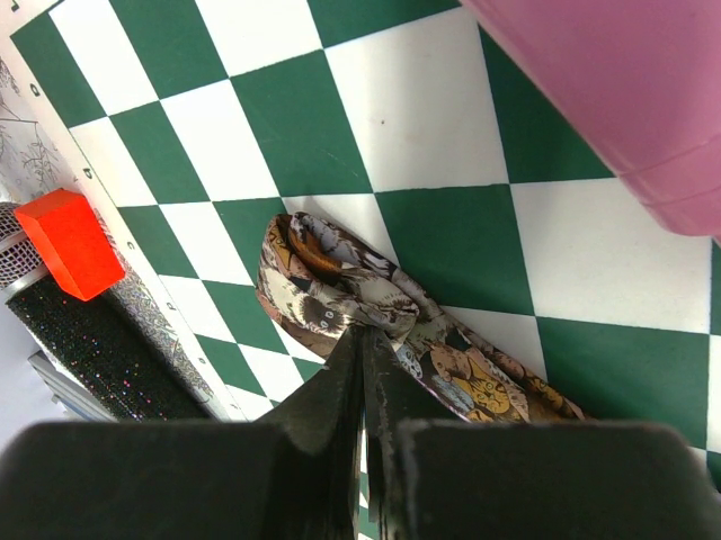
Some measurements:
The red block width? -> 3.1cm
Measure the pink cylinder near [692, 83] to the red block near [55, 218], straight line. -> 25.5cm
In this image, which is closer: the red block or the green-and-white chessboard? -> the green-and-white chessboard
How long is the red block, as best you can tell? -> 5.4cm
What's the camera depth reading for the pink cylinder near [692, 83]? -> 5.4cm
